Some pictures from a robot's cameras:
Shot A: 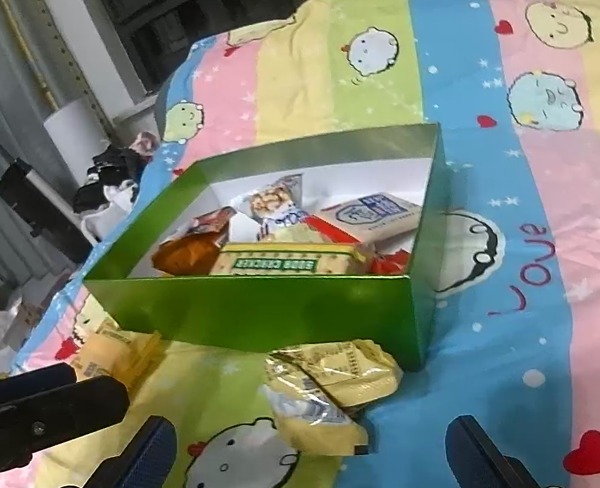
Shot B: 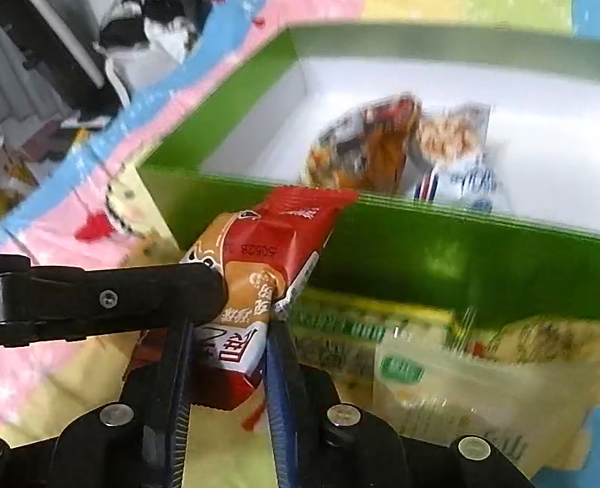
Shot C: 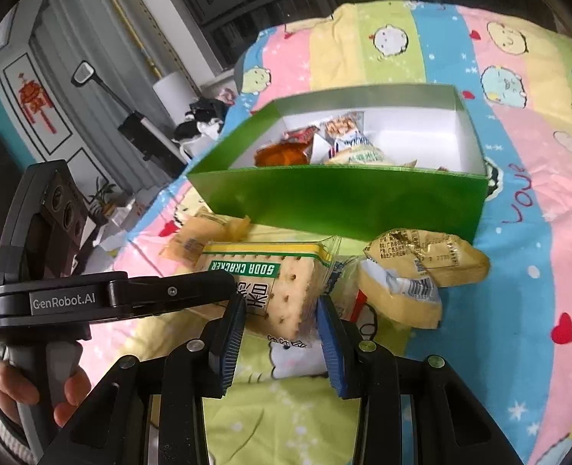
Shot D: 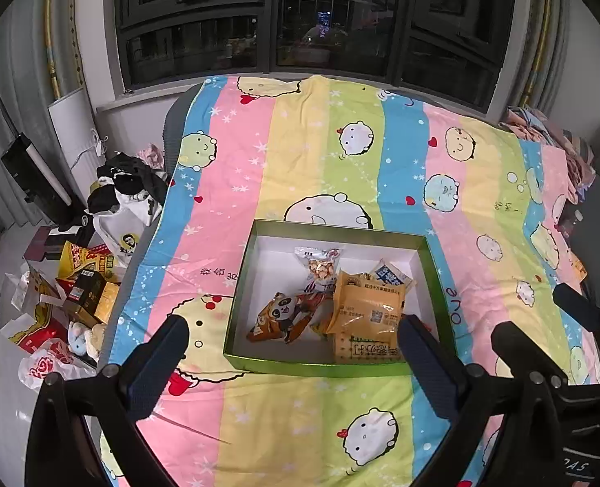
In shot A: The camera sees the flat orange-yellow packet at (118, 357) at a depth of 0.253 metres.
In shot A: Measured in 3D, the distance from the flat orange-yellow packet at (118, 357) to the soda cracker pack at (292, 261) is 0.157 metres.
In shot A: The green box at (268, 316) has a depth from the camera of 0.207 metres.
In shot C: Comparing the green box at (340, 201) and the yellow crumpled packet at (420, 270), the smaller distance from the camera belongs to the yellow crumpled packet.
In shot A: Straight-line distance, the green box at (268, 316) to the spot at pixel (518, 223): 0.210 metres.
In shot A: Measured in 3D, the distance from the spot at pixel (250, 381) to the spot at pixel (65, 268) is 1.741 metres.
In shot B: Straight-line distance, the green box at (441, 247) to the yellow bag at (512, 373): 0.057 metres.
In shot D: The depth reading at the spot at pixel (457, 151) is 0.499 metres.
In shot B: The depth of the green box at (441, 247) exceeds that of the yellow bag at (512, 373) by 0.036 metres.
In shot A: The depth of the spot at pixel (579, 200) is 0.256 metres.
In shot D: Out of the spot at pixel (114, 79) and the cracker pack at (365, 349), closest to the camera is the cracker pack at (365, 349).
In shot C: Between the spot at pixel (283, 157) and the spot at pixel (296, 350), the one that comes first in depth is the spot at pixel (296, 350).
